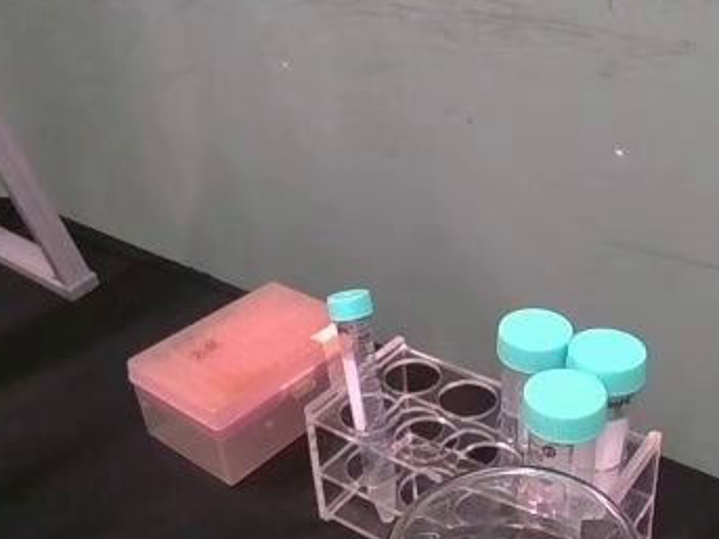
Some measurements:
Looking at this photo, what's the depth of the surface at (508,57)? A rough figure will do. 73 centimeters
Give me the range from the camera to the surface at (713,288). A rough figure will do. 69 centimeters
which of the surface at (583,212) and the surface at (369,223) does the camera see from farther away The surface at (369,223)
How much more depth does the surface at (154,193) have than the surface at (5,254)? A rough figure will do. 49 centimeters
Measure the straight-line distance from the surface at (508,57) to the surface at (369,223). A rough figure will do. 28 centimeters
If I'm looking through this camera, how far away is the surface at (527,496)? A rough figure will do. 15 centimeters
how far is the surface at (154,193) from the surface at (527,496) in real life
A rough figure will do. 111 centimeters
